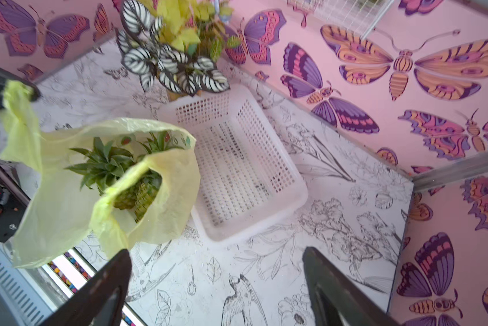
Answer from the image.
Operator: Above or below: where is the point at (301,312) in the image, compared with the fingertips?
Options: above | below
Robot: below
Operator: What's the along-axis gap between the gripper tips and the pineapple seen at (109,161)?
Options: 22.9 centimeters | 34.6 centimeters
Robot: 22.9 centimeters
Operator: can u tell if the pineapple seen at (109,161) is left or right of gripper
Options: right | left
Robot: left
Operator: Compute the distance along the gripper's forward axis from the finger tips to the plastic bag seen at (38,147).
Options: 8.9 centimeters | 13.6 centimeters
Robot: 13.6 centimeters
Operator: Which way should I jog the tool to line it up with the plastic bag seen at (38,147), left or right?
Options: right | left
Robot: left
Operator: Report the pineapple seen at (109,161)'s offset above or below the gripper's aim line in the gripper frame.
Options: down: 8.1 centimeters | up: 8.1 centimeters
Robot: down: 8.1 centimeters
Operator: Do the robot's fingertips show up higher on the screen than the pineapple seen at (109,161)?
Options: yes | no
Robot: no
